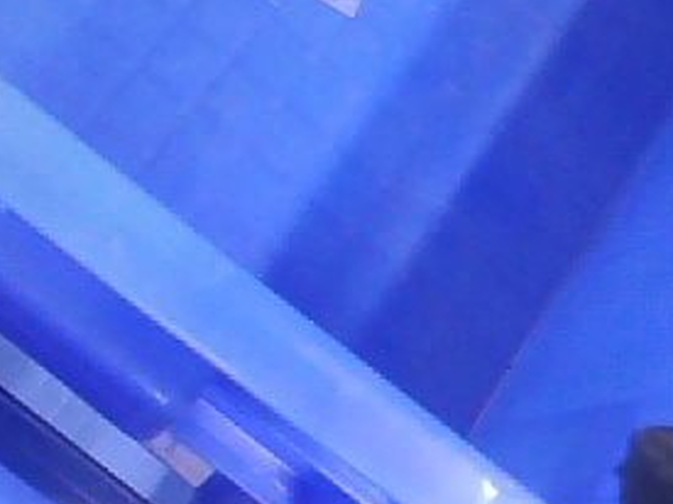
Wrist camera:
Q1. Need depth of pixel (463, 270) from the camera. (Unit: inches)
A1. About 14.8 inches from the camera.

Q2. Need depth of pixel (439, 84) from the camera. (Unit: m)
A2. Close to 0.388 meters.

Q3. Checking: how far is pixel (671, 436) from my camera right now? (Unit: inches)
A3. 4.1 inches, roughly.

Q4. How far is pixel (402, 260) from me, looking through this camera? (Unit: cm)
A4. Depth: 36.9 centimeters.

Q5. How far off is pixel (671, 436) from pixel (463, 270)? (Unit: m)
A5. About 0.272 meters, straight-line.

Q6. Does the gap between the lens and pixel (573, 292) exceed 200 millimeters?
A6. yes

